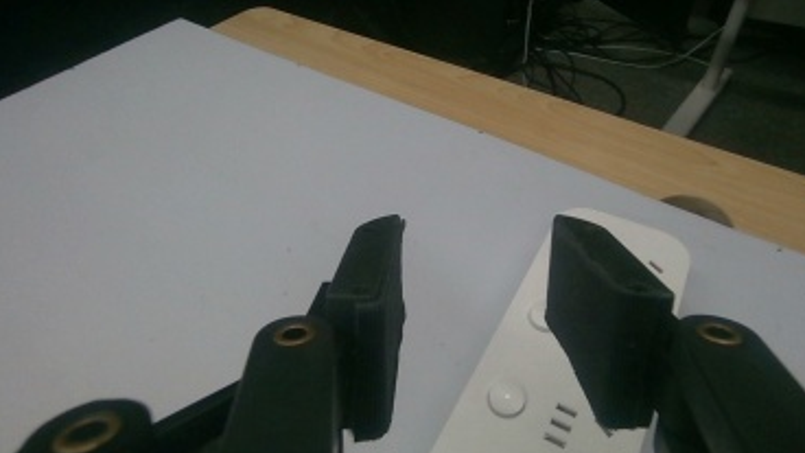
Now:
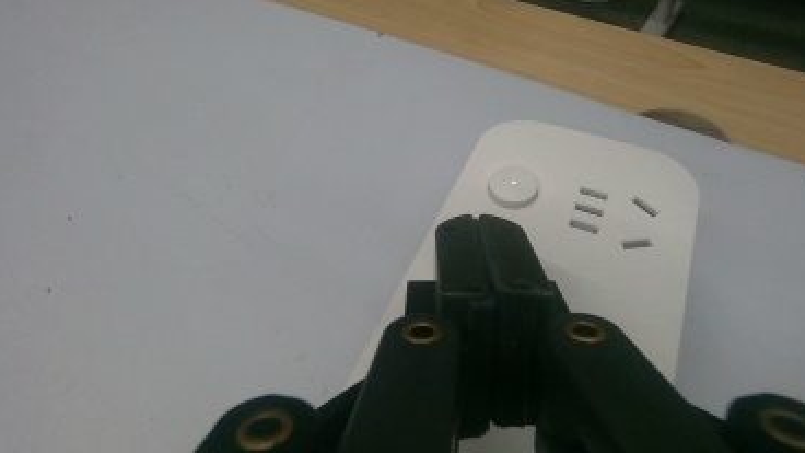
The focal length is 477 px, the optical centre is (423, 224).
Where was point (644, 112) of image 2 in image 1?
[666, 198]
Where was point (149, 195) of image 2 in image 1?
[336, 238]
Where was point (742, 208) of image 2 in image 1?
[729, 271]
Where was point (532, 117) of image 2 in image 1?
[587, 199]
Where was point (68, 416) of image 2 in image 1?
hidden
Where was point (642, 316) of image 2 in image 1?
hidden
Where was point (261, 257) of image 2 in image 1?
[412, 282]
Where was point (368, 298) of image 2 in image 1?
[481, 312]
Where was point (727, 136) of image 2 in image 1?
[730, 219]
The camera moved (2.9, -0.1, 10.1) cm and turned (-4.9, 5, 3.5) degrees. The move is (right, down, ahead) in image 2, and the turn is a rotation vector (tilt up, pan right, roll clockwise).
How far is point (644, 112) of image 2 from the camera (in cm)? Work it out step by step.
Same point in image 1: (666, 198)
Lens distortion: small
Corrected for the turn = (666, 198) rotated by (4.9, -5, -3.5) degrees = (615, 145)
Disparity in y = 145 − 112 = 33 px
Pixels from centre = 145 − 224 = -79 px
Depth = (focal length × move down − pixels from centre × move ahead) / disparity = (477 × (-0.1) − (-79) × 10.1) / 33 = (-47.7 − (-797.9)) / 33 = 750.2 / 33 = 22.7 cm
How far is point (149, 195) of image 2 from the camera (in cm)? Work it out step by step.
Same point in image 1: (336, 238)
Lens distortion: small
Corrected for the turn = (336, 238) rotated by (4.9, -5, -3.5) degrees = (292, 204)
Disparity in x = 292 − 149 = 143 px
Pixels from centre = 292 − 423 = -131 px
Depth = (focal length × move right − pixels from centre × move ahead) / disparity = (477 × 2.9 − (-131) × 10.1) / 143 = (1383.3 − (-1323.1)) / 143 = 2706.4 / 143 = 18.9 cm
